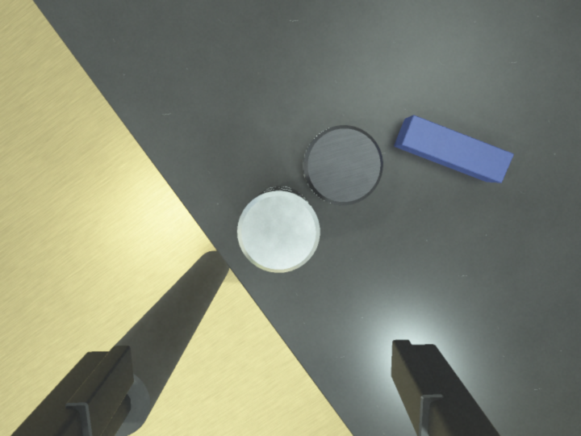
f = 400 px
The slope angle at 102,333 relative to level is 0 degrees.
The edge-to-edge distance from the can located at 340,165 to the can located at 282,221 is 0.011 meters.
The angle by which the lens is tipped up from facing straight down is 7 degrees.
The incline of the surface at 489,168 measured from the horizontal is 0 degrees.
